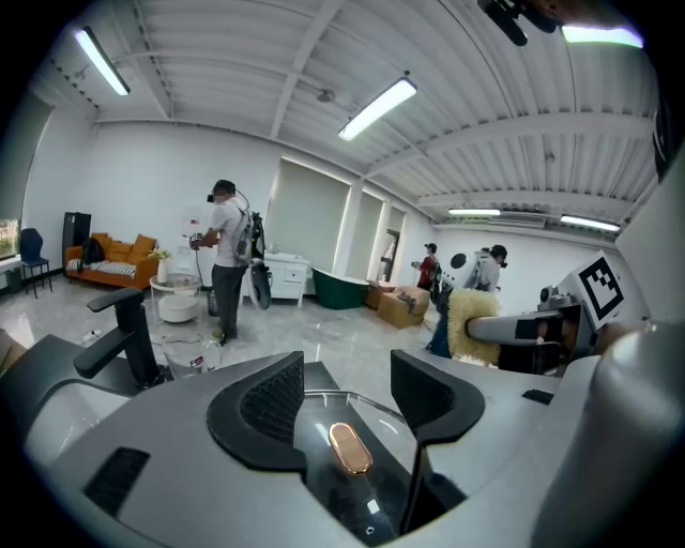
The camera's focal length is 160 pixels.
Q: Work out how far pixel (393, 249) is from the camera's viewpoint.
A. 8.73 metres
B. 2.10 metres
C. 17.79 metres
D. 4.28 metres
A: D.
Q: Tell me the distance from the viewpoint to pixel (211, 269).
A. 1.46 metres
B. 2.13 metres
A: B.
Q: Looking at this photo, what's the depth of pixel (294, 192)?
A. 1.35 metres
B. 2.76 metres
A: B.
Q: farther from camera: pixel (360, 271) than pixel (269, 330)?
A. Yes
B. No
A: A.
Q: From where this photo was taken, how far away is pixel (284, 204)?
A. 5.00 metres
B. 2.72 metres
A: B.
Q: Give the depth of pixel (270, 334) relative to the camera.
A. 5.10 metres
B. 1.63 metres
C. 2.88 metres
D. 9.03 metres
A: B.
